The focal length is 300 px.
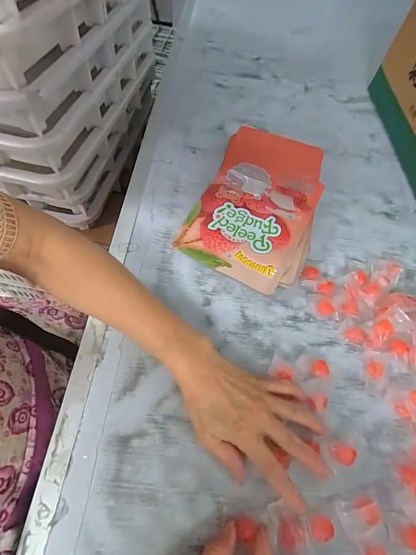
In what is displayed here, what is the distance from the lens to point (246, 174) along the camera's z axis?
49.2 centimetres

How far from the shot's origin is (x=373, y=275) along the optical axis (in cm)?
42.8

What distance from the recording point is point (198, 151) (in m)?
0.55

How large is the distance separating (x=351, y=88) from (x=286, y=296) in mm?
571

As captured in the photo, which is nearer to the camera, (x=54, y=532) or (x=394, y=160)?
(x=54, y=532)

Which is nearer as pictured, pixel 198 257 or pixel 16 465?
pixel 16 465

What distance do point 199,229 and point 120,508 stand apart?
0.33 m

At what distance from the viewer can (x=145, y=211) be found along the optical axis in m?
0.47

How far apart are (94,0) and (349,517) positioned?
0.72 metres

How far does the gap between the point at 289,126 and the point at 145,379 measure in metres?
0.56

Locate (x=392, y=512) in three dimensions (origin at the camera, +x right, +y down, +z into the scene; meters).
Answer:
(0.190, 0.242, 0.309)

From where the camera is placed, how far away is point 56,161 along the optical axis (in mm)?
459

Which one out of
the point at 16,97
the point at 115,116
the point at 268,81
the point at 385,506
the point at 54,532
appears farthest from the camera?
the point at 268,81

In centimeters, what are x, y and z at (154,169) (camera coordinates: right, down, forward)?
(-9.3, -18.5, 51.6)

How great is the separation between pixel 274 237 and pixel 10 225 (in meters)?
0.31

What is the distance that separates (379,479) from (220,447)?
0.599ft

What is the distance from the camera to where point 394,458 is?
0.33 meters

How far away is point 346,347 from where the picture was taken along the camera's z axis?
391mm

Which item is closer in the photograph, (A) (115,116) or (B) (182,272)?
(B) (182,272)

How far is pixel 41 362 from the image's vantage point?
1.218 ft

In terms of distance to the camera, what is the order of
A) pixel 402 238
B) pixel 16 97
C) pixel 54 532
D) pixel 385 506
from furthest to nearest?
pixel 402 238 → pixel 16 97 → pixel 385 506 → pixel 54 532

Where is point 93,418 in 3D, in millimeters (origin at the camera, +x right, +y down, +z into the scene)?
(-125, 155, 330)

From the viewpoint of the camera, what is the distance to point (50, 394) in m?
0.36
